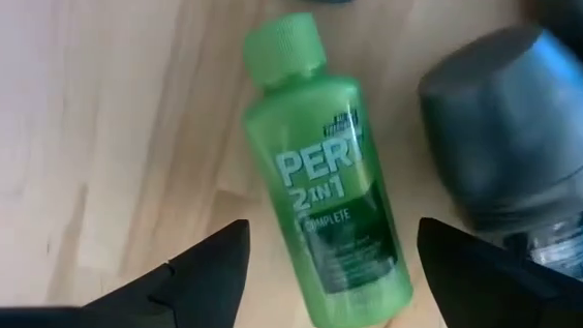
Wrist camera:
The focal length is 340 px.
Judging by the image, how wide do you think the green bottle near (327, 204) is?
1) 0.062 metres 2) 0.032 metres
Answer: 2)
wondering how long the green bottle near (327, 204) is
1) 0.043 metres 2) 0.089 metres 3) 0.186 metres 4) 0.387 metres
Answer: 2)
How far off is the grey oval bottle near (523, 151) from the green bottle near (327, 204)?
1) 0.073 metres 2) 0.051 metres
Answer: 2)
